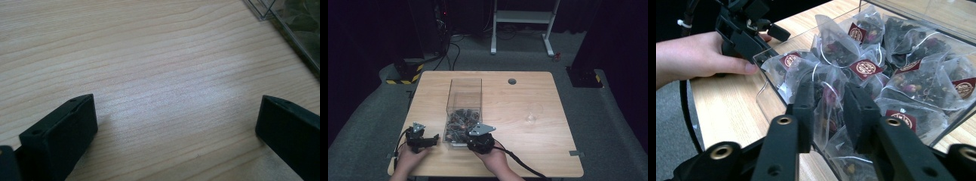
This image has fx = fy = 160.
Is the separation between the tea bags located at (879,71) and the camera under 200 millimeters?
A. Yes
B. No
A.
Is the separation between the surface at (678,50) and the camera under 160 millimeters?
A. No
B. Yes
A.
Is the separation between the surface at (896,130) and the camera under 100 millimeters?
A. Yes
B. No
A.
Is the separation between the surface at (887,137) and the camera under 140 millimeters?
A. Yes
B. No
A.
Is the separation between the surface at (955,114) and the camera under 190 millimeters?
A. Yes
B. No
A.
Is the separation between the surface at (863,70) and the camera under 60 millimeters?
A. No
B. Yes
A.
